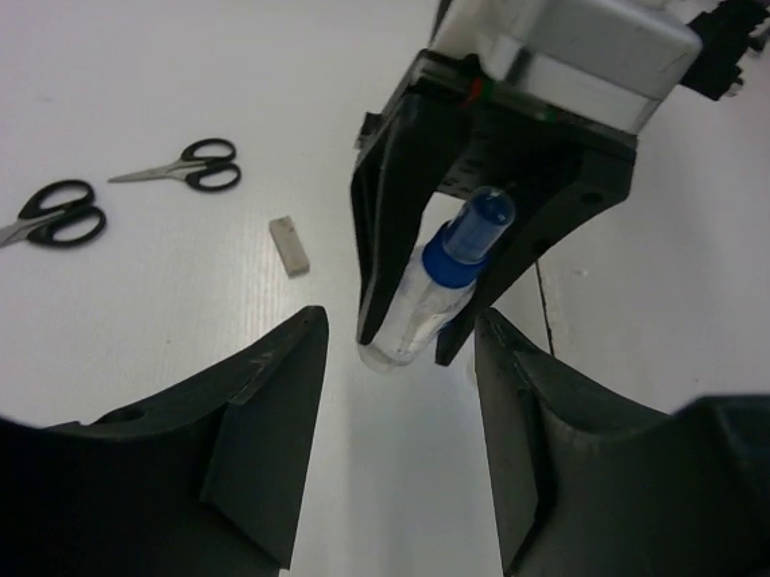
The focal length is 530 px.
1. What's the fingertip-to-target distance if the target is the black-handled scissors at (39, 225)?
43.3 centimetres
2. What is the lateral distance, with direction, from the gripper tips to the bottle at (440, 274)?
1.4 centimetres to the right
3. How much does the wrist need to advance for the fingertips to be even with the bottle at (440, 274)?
3.9 centimetres
